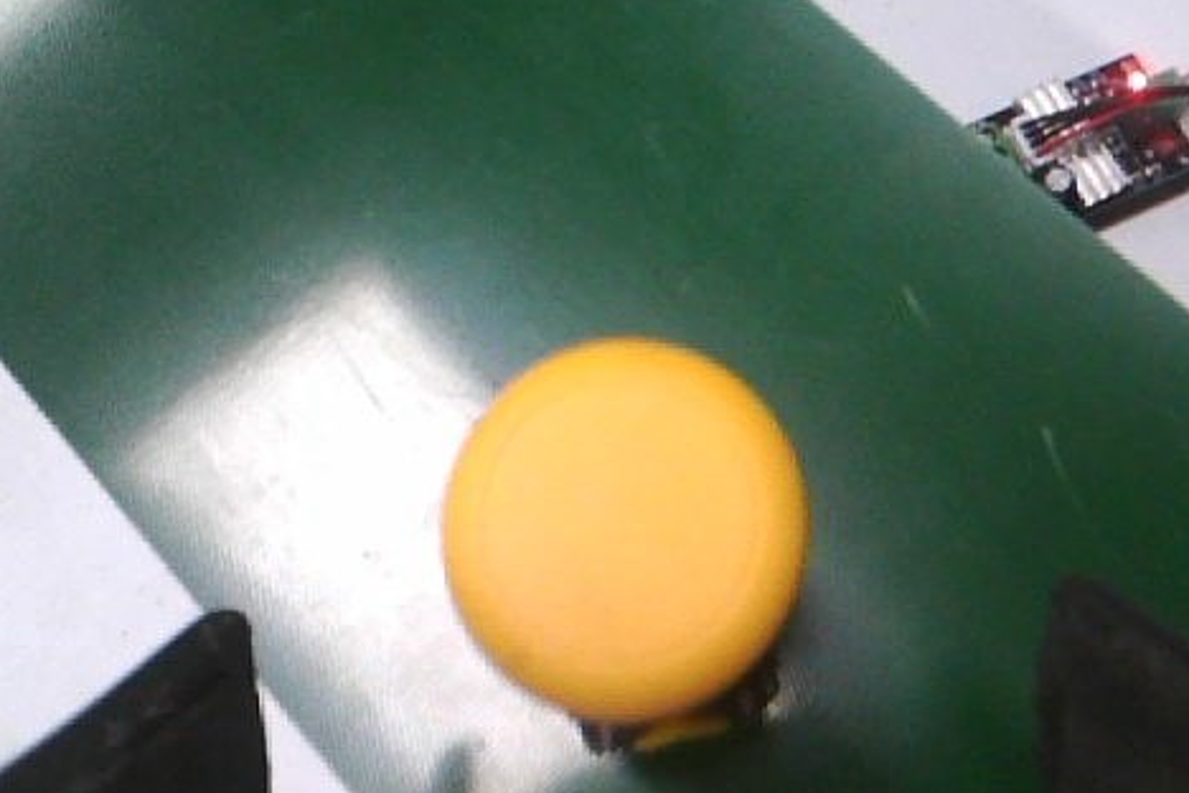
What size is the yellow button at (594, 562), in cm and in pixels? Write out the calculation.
True span ≈ 4.2 cm
Endpoints: (496, 661), (758, 399)
Apparent span = √((758 - 496)² + (661 - 399)²) = 371 px
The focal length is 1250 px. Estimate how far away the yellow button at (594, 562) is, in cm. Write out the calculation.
Depth = focal length × true span / apparent span = 1250 × 4.2 / 371 = 14.2 cm
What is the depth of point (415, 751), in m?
0.194
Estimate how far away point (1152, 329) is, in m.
0.205
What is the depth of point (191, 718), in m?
0.096
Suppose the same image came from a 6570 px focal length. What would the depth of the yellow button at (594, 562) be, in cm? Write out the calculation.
Depth = focal length × true span / apparent span = 6570 × 4.2 / 371 = 74.4 cm
